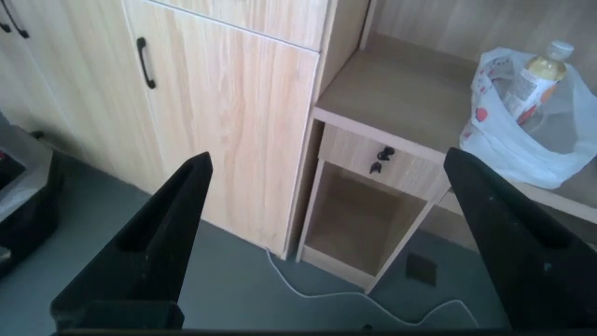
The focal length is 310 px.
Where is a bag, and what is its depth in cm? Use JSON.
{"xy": [539, 153], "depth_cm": 48.1}
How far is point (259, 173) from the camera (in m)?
0.781
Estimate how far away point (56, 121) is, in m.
1.020
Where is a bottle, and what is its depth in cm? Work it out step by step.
Location: (529, 91)
Endpoints: (524, 67), (553, 91)
Size in pixels = √((553 − 524)² + (91 − 67)²) = 38 px
Physical size ≈ 6.7 cm
Depth = focal length × physical size / size in pixels = 310 × 6.7 / 38 = 54.7 cm
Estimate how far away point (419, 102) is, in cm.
65.4
